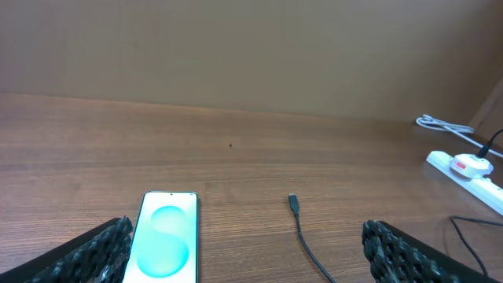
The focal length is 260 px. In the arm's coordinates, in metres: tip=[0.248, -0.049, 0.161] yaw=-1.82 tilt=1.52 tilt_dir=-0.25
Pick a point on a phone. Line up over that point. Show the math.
Phone: pixel (166, 248)
Spot straight below the gripper: below the picture
Offset right in the picture ≈ -0.060 m
Offset up in the picture ≈ 0.113 m
Picture right, in the arm's axes = (cos(yaw), sin(yaw)) = (cos(-1.82), sin(-1.82)) = (-0.247, -0.969)
Picture up, in the arm's axes = (-sin(yaw), cos(yaw)) = (0.969, -0.247)
Move = offset right × picture right + offset up × picture up = -0.060 × (-0.247, -0.969) + 0.113 × (0.969, -0.247) = (0.124, 0.030) m
Goal = tip + move = (0.248, -0.049) + (0.124, 0.030) = (0.372, -0.019) m
Distance to move = √(0.124² + 0.030²) = 0.128 m
Lined up already (within 0.02 m)? 0.128 ≥ 0.02, so no
